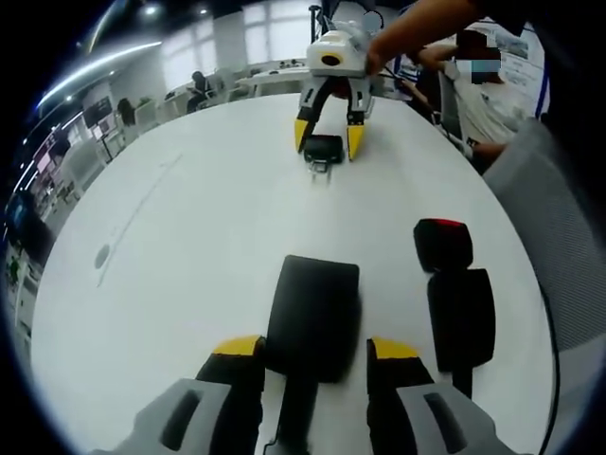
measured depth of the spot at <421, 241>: 15.2 cm.
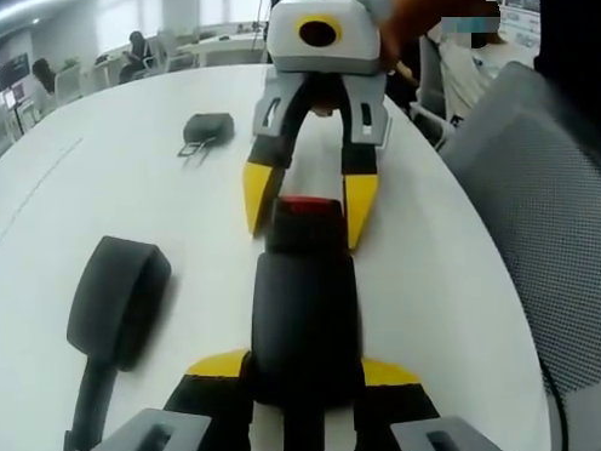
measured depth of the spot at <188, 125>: 26.7 cm.
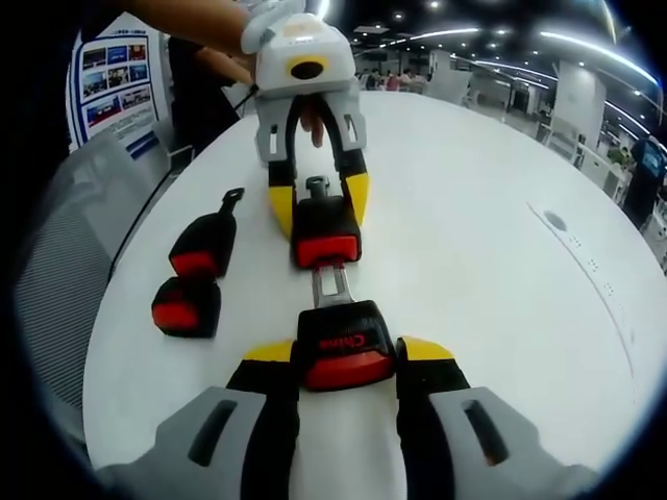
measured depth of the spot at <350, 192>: 19.1 cm.
